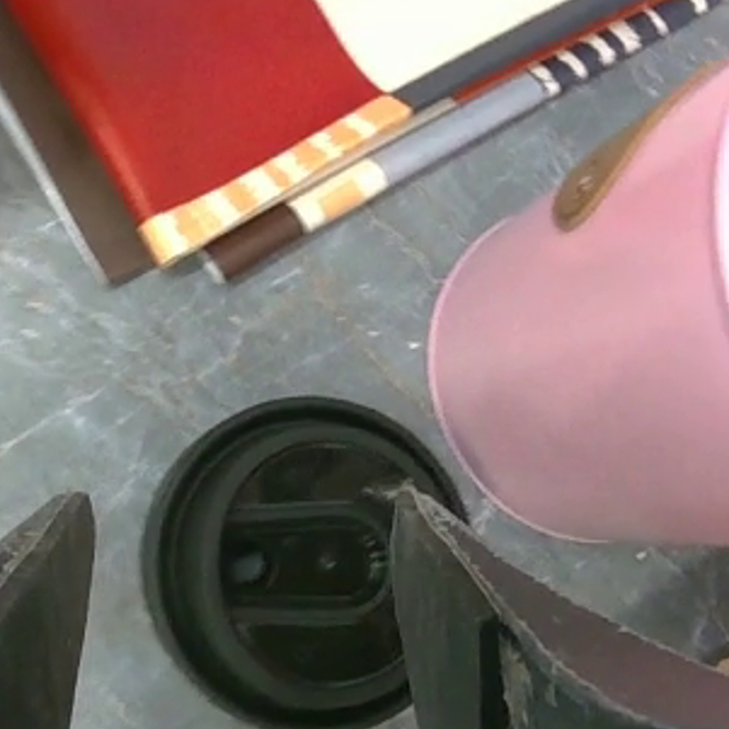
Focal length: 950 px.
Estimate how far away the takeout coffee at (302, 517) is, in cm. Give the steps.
True size ≈ 8.5 cm
Edge pixels: (249, 720), (333, 401)
Size in the image = √((333 − 249)² + (720 − 401)²) = 330 px
Depth = focal length × true size ÷ size in the image = 950 × 8.5 ÷ 330 = 24.5 cm
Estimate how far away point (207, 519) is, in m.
0.229
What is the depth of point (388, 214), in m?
0.287
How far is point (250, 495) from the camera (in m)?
0.238
